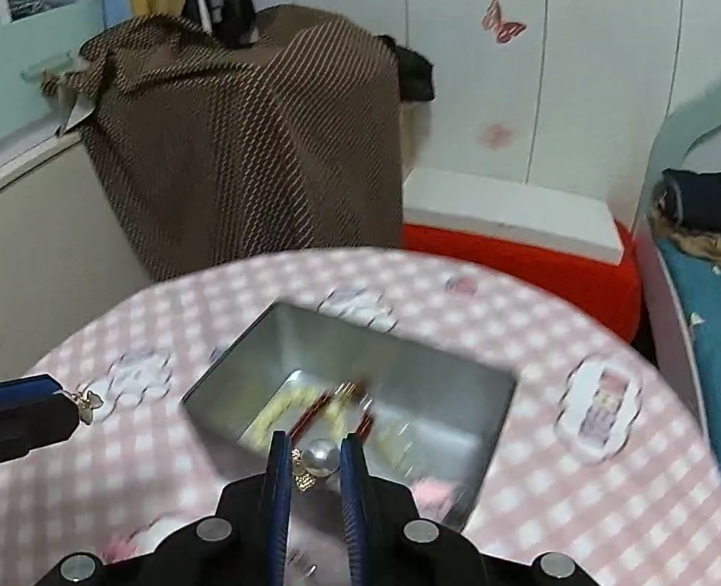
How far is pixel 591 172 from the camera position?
3.899 ft

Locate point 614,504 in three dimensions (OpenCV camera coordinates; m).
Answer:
(0.154, 0.118, 0.209)

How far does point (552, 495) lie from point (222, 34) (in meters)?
1.28

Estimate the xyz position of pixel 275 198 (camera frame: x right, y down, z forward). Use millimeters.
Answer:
(-132, -152, 689)

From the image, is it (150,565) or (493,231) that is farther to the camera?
(493,231)

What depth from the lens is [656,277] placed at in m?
0.96

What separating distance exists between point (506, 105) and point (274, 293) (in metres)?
1.10

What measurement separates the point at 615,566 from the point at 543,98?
1240 mm

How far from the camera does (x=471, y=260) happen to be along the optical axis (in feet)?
3.66

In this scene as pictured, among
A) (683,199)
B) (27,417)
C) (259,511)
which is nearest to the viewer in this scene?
(259,511)

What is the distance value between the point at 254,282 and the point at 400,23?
109.4 centimetres

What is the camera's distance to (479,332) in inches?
12.87

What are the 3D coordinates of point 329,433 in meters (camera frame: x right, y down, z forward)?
(-0.017, 0.082, 0.252)

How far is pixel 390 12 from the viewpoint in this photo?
1106mm

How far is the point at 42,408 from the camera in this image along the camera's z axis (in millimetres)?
117

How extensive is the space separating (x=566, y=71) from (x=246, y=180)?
96.3 centimetres

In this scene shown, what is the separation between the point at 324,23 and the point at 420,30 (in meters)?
0.45

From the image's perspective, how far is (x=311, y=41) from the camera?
728mm

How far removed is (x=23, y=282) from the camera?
66.7 centimetres

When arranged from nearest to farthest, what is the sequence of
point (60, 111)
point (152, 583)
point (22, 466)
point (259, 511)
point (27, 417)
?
point (152, 583) → point (259, 511) → point (27, 417) → point (22, 466) → point (60, 111)

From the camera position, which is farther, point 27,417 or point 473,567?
point 27,417

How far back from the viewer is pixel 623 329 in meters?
1.06
